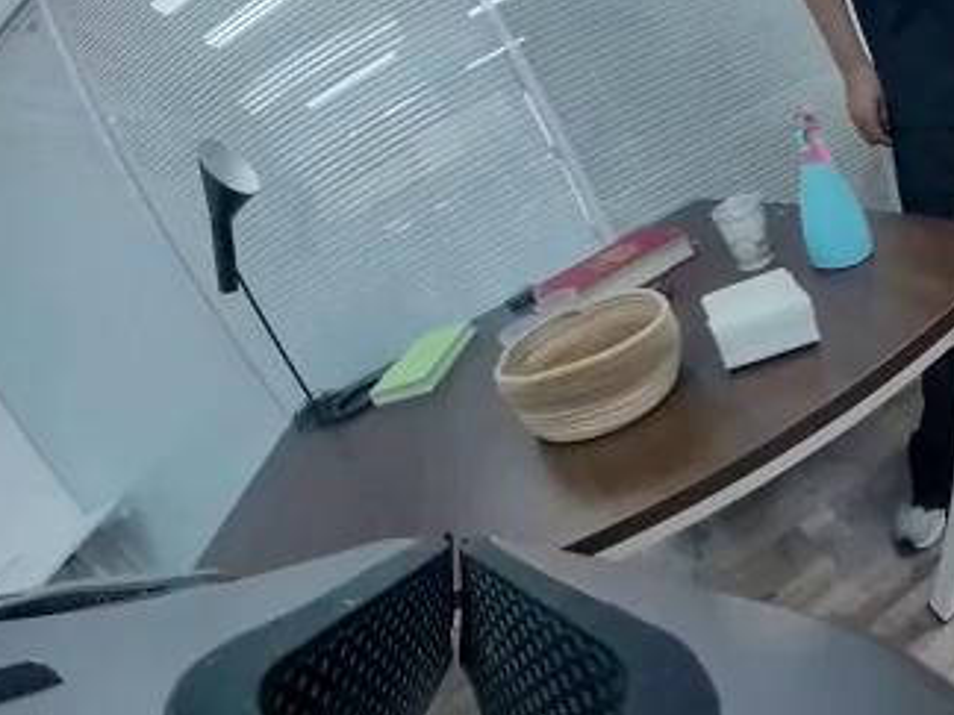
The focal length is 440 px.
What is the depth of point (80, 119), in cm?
101.9
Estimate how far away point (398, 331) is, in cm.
120.4
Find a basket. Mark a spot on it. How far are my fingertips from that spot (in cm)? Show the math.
Where the fingertips would meet: pixel (430, 524), depth ≈ 10.7 cm
Basket: pixel (593, 369), depth ≈ 39.8 cm
Ahead = object depth − fingertip depth = 39.8 − 10.7 = 29.1 cm
Right of the fingertips ≈ 13.2 cm
Down from the fingertips ≈ -0.4 cm
Total distance = √(ahead² + right² + down²) = √(29.1² + 13.2² + (-0.4)²) = 32.0 cm
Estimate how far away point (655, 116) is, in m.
1.068
